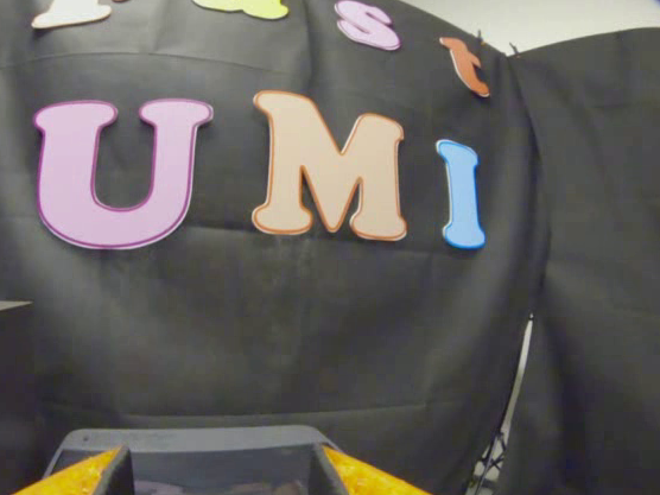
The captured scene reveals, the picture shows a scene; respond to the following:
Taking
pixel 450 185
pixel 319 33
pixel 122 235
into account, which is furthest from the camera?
pixel 450 185

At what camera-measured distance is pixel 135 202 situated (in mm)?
505

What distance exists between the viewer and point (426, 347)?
0.756 m

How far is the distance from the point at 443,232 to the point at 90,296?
0.666 m

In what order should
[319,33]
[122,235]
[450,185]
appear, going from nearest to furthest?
[122,235] < [319,33] < [450,185]

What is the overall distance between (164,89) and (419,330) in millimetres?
671

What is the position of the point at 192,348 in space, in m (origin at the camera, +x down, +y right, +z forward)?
(0.173, -0.203, 0.538)

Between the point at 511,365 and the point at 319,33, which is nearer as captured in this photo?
the point at 319,33

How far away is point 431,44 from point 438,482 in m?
1.218

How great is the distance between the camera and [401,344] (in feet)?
2.386

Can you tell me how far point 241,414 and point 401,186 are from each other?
54.9cm

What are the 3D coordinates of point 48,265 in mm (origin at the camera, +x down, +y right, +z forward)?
(16, -387, 439)

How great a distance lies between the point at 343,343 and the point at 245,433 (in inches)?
10.47

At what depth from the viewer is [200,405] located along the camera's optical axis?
0.534 meters

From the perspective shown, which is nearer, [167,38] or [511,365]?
[167,38]

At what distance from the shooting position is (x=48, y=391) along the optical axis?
0.427 meters

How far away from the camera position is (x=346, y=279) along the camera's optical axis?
26.31 inches

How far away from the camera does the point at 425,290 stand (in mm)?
761

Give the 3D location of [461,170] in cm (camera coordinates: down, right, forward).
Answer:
(-20.2, 29.9, 82.7)

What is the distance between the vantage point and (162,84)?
514 mm

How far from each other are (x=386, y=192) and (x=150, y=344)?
0.505 meters

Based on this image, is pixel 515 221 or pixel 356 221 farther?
pixel 515 221

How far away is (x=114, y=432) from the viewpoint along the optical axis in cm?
38.0
